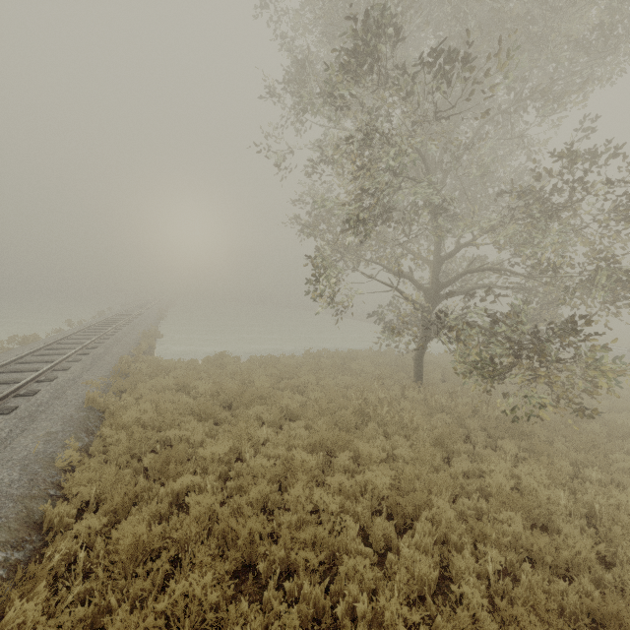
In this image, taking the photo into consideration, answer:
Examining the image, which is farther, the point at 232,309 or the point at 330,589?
the point at 232,309

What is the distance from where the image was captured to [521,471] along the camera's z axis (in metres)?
6.85

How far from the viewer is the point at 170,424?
8352 mm

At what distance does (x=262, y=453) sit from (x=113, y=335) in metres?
16.3

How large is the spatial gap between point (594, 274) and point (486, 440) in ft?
16.9

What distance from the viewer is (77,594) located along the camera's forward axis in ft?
13.0

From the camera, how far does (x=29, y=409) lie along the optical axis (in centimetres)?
803

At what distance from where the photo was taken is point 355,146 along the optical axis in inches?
277

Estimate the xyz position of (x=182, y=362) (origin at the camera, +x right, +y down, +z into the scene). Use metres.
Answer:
(-6.43, 2.32, 15.30)

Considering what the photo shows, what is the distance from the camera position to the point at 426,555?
4.49 m

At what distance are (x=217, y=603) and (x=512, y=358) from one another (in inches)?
319

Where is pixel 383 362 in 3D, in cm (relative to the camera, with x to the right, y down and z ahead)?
(363, 253, 1672)

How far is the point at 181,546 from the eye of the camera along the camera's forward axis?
4625 mm

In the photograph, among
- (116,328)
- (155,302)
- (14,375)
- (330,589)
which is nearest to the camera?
(330,589)

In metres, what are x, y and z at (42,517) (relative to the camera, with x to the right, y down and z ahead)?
(-4.33, 3.22, 5.01)

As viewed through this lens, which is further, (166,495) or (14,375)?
(14,375)

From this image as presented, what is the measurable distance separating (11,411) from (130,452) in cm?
351

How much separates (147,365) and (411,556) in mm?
12172

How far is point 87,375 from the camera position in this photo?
11508 millimetres

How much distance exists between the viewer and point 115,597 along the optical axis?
3.77m

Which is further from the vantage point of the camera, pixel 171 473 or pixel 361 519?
pixel 171 473

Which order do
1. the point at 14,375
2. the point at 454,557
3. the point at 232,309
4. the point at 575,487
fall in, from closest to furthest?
the point at 454,557, the point at 575,487, the point at 14,375, the point at 232,309
